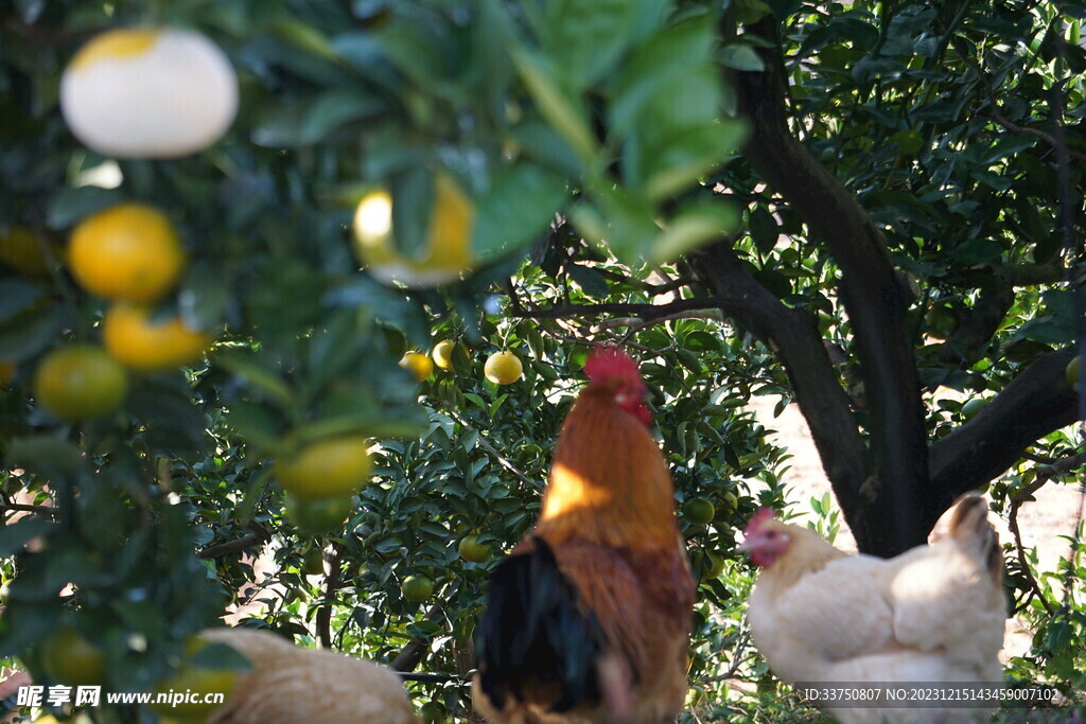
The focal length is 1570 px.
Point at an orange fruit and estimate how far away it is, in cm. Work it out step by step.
Pixel: (126, 253)
Opposite edges: (69, 249), (184, 259)
Span in the image = sqrt((184 - 69)^2 + (259 - 249)^2) = 115 px
True span: about 6.4 cm
Distance = focal length * true span / span in the image = 1570 * 6.4 / 115 = 87.4 cm
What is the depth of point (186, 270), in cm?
91.2
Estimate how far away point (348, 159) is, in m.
0.93
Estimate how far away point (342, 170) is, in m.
0.94
